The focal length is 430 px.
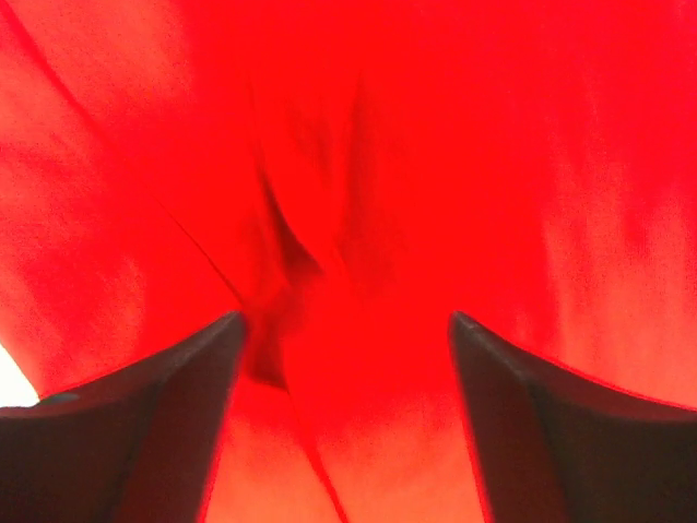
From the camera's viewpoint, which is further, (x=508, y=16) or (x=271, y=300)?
(x=271, y=300)

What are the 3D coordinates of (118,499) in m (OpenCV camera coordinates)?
(-0.039, 0.040, 0.071)

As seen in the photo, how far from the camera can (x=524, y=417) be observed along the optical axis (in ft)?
0.282

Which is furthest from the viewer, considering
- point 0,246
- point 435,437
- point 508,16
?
point 435,437

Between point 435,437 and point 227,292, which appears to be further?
point 435,437

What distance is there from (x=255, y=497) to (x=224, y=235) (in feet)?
0.443

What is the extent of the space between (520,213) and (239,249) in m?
0.105

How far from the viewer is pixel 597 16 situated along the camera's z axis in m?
0.135

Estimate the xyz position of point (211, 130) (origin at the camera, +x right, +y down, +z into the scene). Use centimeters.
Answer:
(-4.7, -4.5, 14.8)

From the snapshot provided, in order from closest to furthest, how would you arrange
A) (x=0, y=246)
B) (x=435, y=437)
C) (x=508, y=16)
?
(x=508, y=16) < (x=0, y=246) < (x=435, y=437)

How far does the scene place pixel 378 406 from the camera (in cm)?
18.6

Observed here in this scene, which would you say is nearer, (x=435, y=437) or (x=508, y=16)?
(x=508, y=16)

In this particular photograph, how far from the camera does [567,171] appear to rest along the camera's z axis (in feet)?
0.497

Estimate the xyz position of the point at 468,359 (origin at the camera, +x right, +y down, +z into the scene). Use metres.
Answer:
(0.036, 0.030, 0.128)

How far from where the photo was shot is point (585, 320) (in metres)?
0.171

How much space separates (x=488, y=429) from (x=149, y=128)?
0.142 metres

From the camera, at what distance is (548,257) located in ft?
0.532

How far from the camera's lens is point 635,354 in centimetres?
17.6

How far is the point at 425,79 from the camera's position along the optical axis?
0.462 ft

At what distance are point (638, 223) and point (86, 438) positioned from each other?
0.586 ft

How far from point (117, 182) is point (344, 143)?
82 mm

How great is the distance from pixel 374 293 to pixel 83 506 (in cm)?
11.5

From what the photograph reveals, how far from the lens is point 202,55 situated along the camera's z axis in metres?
0.139
